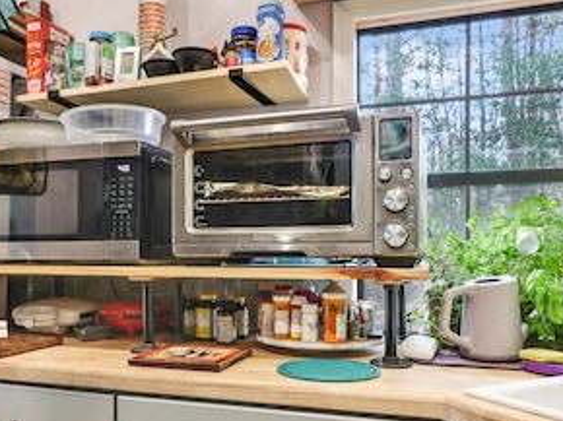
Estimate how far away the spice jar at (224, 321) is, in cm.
164.3
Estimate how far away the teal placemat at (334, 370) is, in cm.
125.9
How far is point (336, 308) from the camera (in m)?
1.47
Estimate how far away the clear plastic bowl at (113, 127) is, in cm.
180.1
